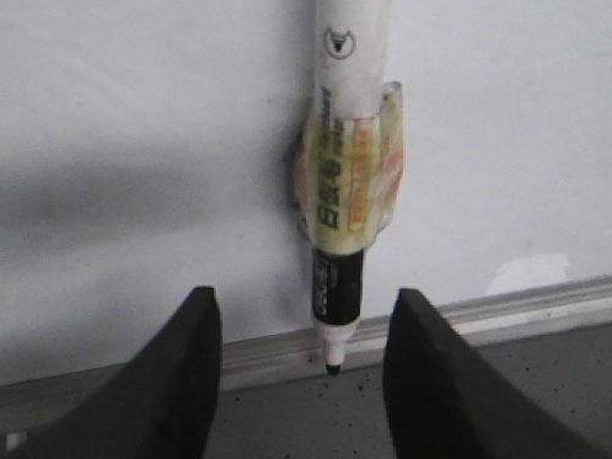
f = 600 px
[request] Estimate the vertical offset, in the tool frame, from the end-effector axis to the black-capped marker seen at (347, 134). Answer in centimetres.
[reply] up by 2.9cm
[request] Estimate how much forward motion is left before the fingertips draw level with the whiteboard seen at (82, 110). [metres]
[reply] 0.051m
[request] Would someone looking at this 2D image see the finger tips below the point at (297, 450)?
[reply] no
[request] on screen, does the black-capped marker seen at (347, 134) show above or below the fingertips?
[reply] above
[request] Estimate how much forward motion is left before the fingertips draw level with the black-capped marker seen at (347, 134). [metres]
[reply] 0.031m
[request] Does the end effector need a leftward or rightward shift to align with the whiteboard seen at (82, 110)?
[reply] left
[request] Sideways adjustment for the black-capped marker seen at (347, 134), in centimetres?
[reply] right by 1.0cm
